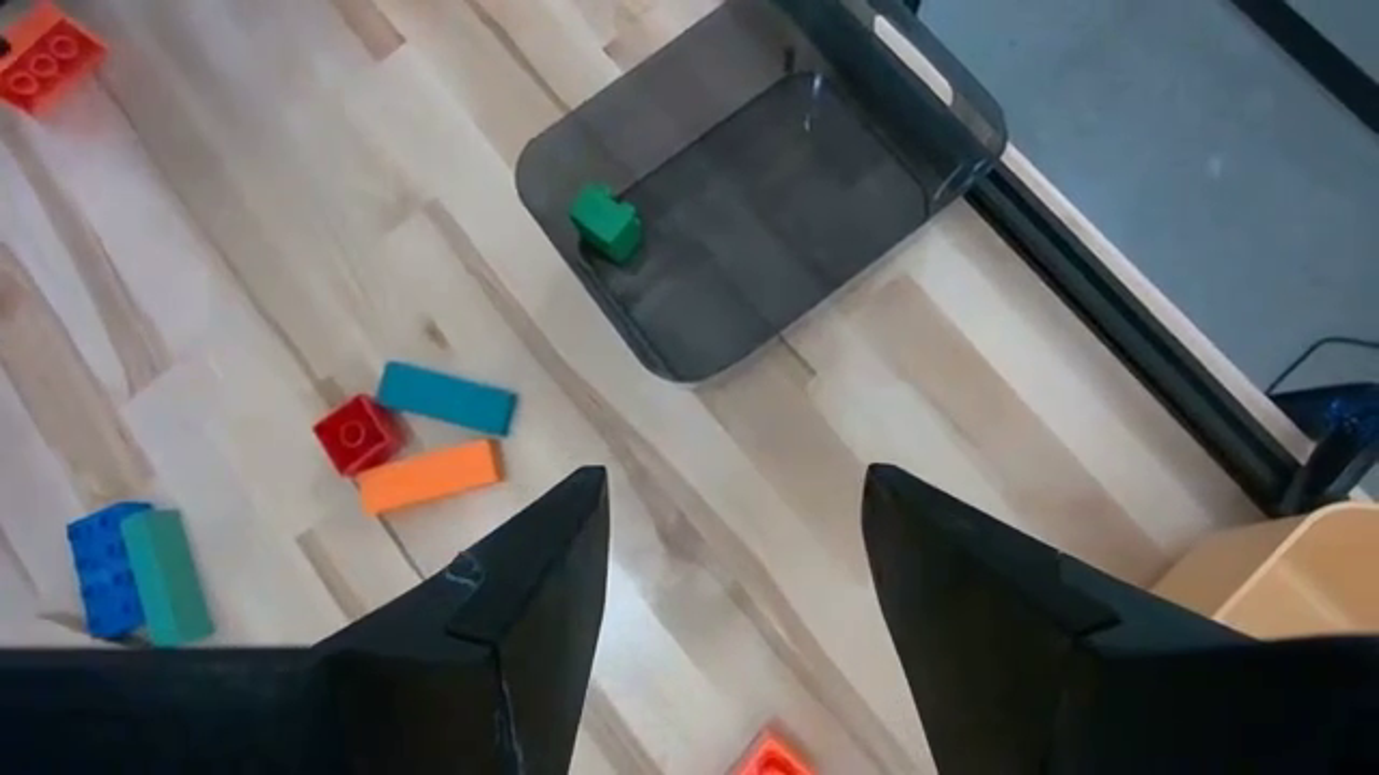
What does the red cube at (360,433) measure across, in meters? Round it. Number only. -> 0.04
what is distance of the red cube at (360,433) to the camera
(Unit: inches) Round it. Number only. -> 14
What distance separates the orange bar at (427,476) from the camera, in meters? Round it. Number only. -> 0.37
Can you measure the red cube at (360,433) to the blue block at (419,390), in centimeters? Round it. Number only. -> 4
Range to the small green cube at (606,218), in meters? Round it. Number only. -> 0.36
